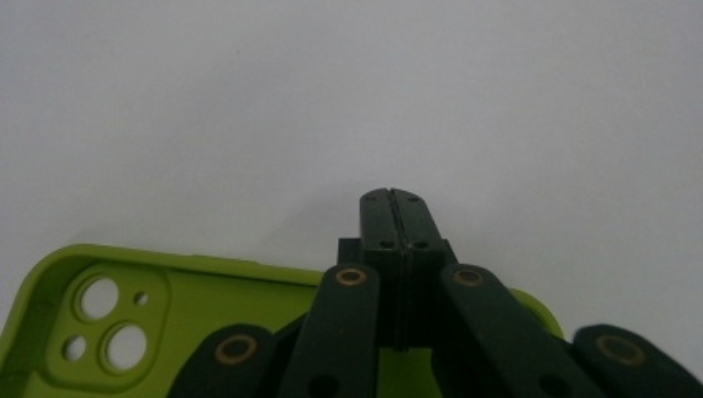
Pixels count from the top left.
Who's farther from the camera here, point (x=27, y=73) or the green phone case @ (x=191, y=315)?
point (x=27, y=73)
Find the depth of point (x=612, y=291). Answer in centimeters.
11.1
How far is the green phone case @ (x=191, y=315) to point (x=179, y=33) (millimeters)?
112
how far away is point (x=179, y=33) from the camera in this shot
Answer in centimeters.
14.6
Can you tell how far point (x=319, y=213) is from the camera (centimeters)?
12.0
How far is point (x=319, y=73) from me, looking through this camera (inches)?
5.5
